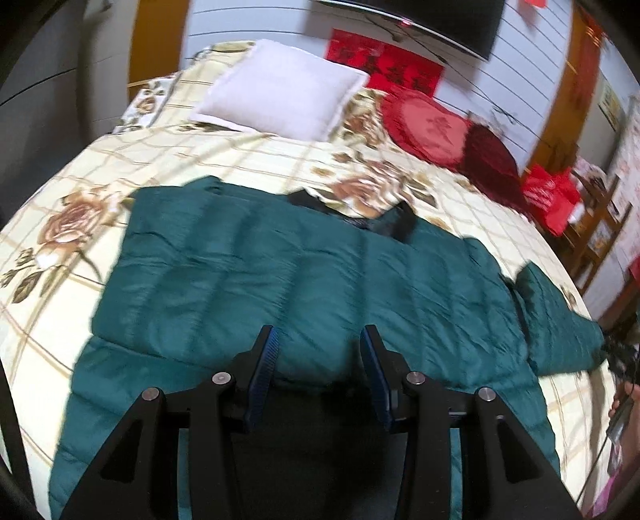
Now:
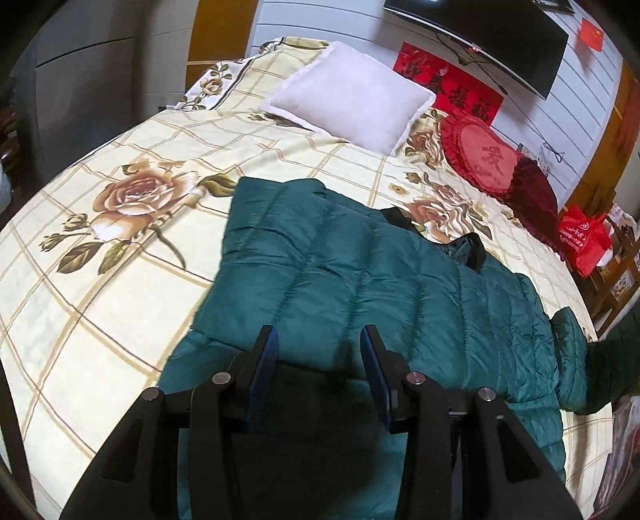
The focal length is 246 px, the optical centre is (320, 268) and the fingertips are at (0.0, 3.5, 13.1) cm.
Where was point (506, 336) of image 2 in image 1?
[439, 309]
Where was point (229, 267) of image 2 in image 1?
[114, 272]
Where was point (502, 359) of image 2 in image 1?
[431, 338]
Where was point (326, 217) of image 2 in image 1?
[209, 210]
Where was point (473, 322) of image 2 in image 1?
[384, 297]
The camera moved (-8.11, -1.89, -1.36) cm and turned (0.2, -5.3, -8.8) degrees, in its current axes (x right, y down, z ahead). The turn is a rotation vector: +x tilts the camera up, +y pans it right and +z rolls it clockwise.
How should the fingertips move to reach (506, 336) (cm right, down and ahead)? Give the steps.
In image 1: (439, 309)
Lens distortion: too large to triangulate
Estimated depth: about 19.7 cm
Right of the camera: about 19.6 cm
Down from the camera: about 7.2 cm
Offset = (right, down, depth) - fingertips = (19.6, 7.2, 19.7) - (0.0, 3.5, 13.1) = (19.6, 3.7, 6.6) cm
Between the fingers? no
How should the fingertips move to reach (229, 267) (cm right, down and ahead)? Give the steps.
In image 1: (114, 272)
Lens distortion: too large to triangulate
Estimated depth: about 17.4 cm
Right of the camera: about -6.7 cm
Down from the camera: about -0.1 cm
Offset = (right, down, depth) - fingertips = (-6.7, -0.1, 17.4) - (0.0, 3.5, 13.1) = (-6.7, -3.6, 4.3) cm
Between the fingers? no
